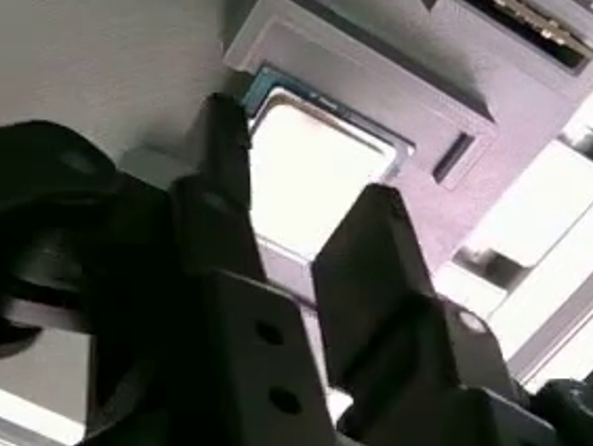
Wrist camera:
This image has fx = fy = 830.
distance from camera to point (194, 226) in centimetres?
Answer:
roughly 10.9 centimetres
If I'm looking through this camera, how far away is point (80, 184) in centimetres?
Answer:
roughly 10.5 centimetres
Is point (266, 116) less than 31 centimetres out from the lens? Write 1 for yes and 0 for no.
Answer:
1
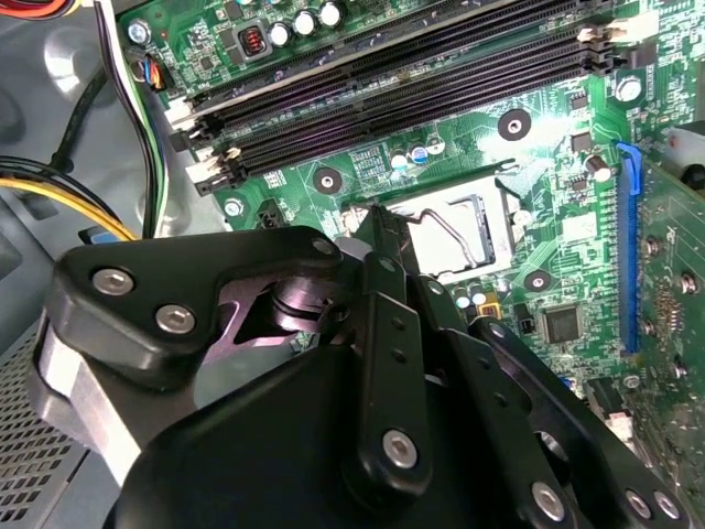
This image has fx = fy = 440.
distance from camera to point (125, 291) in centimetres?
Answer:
roughly 7.2 centimetres
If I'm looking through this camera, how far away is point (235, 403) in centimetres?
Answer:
roughly 6.7 centimetres
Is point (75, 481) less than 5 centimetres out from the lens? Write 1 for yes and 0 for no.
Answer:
0
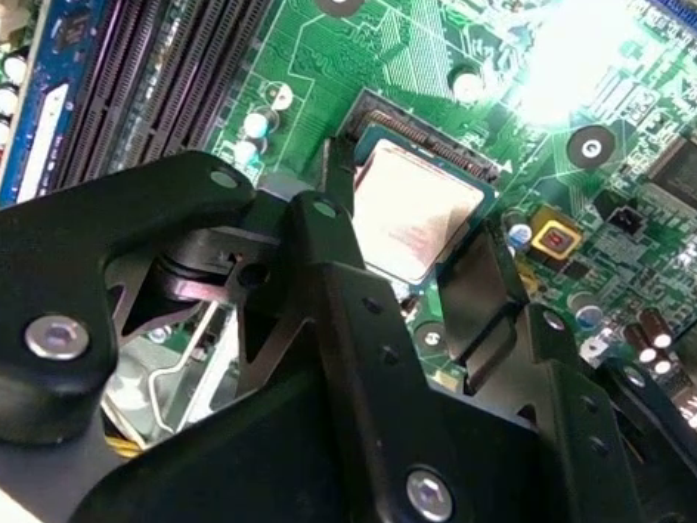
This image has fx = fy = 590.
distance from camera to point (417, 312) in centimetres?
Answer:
roughly 18.0 centimetres
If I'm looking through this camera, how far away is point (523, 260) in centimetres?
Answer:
roughly 16.7 centimetres
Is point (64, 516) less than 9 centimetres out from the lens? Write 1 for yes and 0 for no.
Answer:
1
